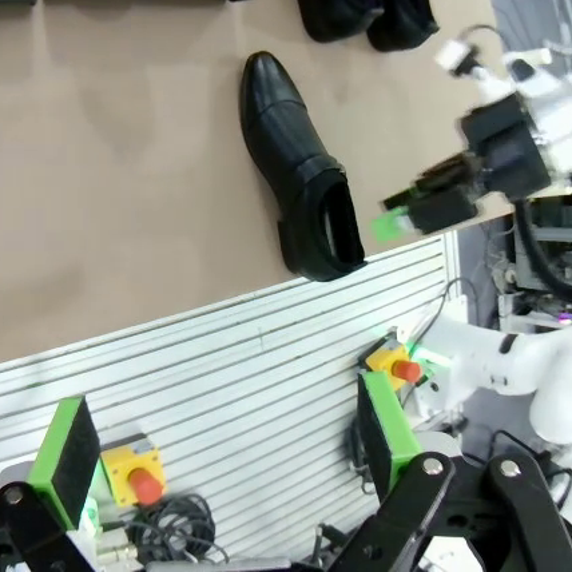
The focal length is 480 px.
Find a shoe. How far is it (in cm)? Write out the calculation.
Position in the image: (318, 231)
Edge pixels: (260, 52), (334, 278)
Size in the image = sqrt((334 - 260)^2 + (278 - 52)^2) = 238 px
Real size ≈ 27.2 cm
Distance from the camera = focal length * real size / size in the image = 480 * 27.2 / 238 = 54.9 cm
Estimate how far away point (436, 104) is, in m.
0.720
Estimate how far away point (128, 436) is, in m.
0.654
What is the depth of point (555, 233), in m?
2.191
